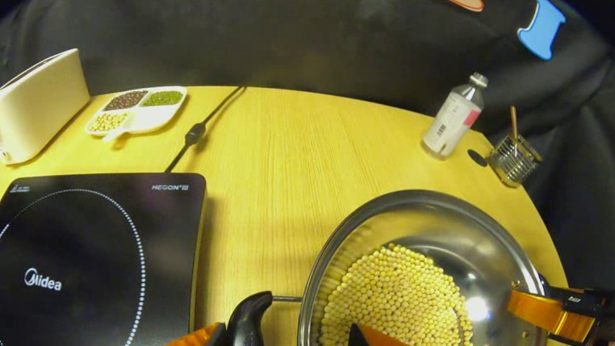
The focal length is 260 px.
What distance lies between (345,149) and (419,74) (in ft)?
0.902

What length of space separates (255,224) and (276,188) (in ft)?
0.192

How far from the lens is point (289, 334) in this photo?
168 millimetres

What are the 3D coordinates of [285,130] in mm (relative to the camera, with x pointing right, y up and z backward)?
(-31, 72, -372)

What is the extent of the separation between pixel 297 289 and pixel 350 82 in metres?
0.434

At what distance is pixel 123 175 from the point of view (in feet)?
0.651

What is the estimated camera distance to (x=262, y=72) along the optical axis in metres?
0.450

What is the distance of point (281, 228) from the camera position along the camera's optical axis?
245mm

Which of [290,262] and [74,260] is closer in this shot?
[74,260]

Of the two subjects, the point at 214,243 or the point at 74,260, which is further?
the point at 214,243

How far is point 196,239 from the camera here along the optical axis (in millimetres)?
171

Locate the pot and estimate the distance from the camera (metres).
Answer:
[420,314], 0.185 metres

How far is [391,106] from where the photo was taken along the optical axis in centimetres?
52.5

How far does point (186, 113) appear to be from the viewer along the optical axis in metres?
0.364

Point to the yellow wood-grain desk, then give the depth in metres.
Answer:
[274, 162], 0.316 metres

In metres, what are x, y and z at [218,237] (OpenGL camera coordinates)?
(-0.083, -0.066, -0.222)

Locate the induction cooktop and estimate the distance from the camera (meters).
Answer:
(84, 275), 0.121 meters

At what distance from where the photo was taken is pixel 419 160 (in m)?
0.390

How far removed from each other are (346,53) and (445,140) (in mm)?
242

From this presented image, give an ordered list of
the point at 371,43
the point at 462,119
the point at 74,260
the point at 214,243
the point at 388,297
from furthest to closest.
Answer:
the point at 371,43
the point at 462,119
the point at 214,243
the point at 388,297
the point at 74,260
